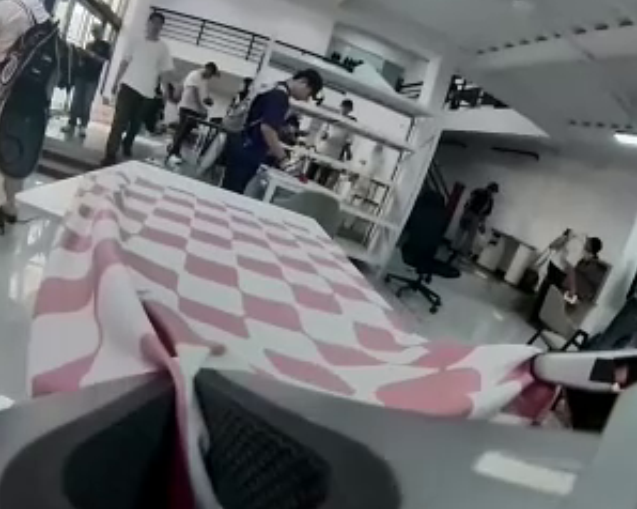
Are the camera and the point at [263, 135] separated by more than 3 m? Return a boolean.
False
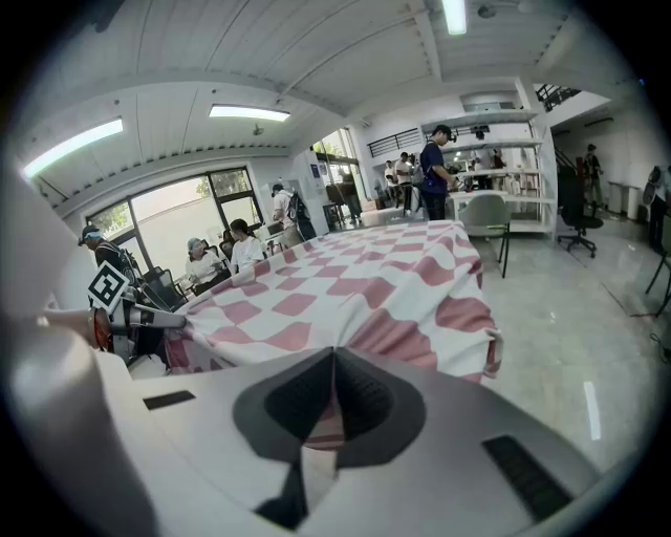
Are the camera and the point at [208, 187] separated by more than 5 m? Return a boolean.
False
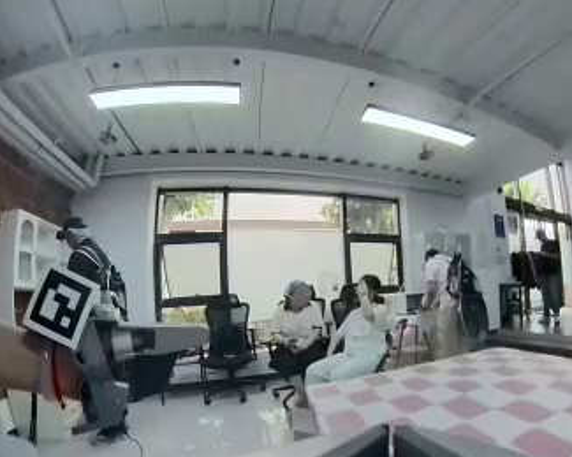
Are the camera and the cloth at [532, 408] separated by more than 0.1 m? Return a boolean.
True
